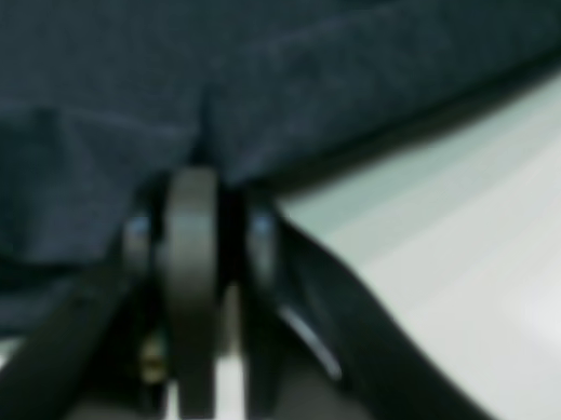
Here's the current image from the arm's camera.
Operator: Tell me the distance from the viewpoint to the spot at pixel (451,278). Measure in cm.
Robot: 13.3 centimeters.
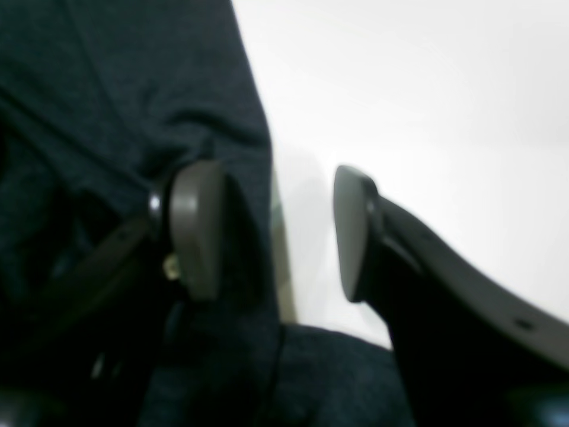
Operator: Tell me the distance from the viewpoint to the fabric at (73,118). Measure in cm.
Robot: 10.3 centimeters.
